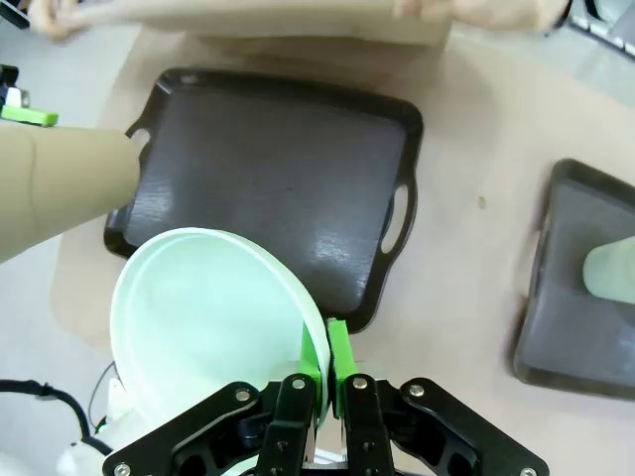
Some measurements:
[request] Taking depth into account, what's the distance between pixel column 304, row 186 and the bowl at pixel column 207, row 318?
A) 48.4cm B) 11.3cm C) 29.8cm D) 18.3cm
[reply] C) 29.8cm
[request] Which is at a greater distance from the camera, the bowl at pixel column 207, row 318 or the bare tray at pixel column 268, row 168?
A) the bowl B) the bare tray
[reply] B) the bare tray
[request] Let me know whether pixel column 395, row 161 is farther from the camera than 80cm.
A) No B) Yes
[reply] A) No
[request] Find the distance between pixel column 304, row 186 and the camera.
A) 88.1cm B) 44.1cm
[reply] B) 44.1cm
